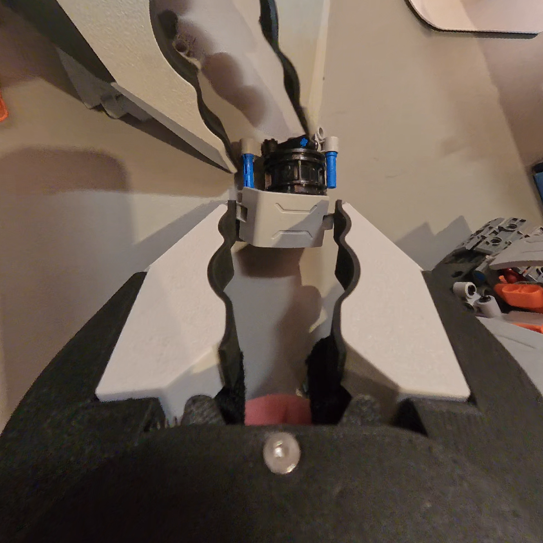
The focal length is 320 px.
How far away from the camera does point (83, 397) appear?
0.215 feet

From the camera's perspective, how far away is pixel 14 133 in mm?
126

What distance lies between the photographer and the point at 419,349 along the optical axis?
2.80 inches

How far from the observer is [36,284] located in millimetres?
130

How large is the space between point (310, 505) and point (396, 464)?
0.014m

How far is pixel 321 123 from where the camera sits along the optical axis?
0.170 m

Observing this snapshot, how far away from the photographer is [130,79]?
0.098 metres

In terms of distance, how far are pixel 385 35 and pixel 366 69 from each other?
3.2 centimetres

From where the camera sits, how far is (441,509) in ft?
0.154

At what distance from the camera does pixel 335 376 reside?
163mm

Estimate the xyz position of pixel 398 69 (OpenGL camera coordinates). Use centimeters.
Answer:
(8.5, 13.4, -18.9)

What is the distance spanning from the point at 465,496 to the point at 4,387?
0.149 m

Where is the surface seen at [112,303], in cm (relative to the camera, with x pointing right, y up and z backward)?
(-4.0, -0.7, -8.5)

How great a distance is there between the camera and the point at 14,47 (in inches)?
4.91

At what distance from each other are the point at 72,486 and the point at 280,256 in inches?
4.86

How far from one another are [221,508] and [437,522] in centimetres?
2.9

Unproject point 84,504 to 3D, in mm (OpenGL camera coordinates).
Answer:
(-26, -32, -49)
